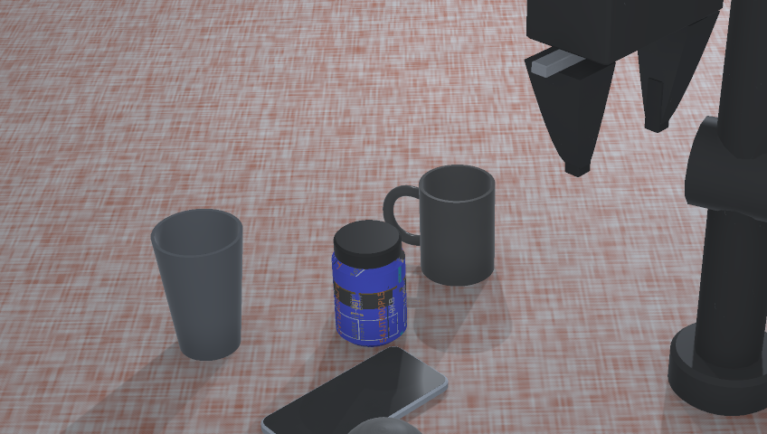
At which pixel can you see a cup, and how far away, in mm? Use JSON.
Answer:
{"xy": [202, 279], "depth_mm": 1121}

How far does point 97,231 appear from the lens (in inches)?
53.38

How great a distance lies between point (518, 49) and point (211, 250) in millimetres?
624

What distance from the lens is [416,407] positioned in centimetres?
110.8

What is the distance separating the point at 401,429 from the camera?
0.98 m

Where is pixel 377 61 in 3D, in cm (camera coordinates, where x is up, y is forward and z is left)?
(18.4, 166.2, 0.7)

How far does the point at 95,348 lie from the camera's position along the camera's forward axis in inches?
46.98

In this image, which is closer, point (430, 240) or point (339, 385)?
point (339, 385)

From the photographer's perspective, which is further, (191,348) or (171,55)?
(171,55)

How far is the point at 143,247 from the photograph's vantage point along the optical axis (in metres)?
1.33

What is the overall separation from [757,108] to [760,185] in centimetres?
5.5

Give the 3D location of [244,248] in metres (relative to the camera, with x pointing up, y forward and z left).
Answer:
(-0.029, 1.321, 0.130)

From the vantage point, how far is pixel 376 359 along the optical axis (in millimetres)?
1154

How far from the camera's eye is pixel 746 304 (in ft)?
3.46

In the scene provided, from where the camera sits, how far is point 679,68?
71.5 centimetres

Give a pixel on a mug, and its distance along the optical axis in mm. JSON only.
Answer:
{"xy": [451, 224], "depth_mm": 1221}

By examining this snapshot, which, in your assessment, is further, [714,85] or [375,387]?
[714,85]

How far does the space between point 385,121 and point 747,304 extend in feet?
1.88

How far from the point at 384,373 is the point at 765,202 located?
33.5 centimetres
